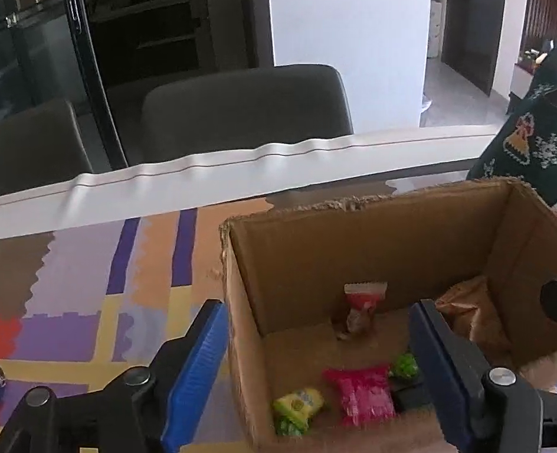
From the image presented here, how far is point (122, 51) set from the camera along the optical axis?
2853 millimetres

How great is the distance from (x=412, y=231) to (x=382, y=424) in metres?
0.162

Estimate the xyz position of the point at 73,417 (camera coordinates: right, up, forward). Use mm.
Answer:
(-53, -48, 71)

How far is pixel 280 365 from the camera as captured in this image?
0.307 meters

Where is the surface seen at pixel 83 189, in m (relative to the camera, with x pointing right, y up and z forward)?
(-0.347, 0.061, 0.575)

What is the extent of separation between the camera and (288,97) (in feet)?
1.999

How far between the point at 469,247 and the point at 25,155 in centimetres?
85.0

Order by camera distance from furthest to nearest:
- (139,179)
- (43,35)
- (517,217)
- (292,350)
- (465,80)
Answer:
(465,80) > (43,35) > (139,179) > (292,350) > (517,217)

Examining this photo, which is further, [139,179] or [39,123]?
[39,123]

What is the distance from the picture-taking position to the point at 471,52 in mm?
2746

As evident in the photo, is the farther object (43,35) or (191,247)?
(43,35)

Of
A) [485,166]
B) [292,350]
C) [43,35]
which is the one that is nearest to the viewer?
[292,350]

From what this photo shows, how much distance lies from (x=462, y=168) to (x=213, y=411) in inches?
19.32

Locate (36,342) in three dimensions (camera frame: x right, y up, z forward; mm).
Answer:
(-295, -139, 351)

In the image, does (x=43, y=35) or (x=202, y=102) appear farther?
(x=43, y=35)

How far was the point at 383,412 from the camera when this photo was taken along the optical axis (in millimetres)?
242

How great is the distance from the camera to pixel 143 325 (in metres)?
0.364

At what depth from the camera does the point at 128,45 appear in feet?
9.287

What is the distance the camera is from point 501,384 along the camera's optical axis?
0.070 m

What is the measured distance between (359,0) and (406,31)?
22.3 cm

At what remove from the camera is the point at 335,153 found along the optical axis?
57.7 centimetres

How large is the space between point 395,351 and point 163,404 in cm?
27.3

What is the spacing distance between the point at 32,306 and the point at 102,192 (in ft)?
0.777
